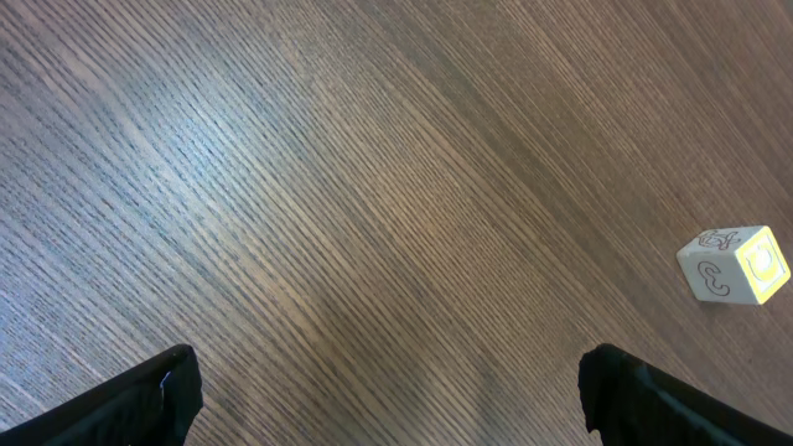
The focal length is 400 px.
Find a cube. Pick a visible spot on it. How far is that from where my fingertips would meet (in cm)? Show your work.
Where the fingertips would meet: pixel (394, 366), depth ≈ 9.5 cm
Cube: pixel (731, 260), depth ≈ 19.5 cm
Forward = object depth - fingertip depth = 19.5 - 9.5 = 10.0 cm
Right of the fingertips ≈ 16.4 cm
Down from the fingertips ≈ -1.6 cm
Distance = sqrt(forward^2 + right^2 + down^2) = sqrt(10.0^2 + 16.4^2 + (-1.6)^2) = 19.3 cm
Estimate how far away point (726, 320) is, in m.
0.23
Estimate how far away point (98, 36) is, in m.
0.15
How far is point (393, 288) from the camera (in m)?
0.17
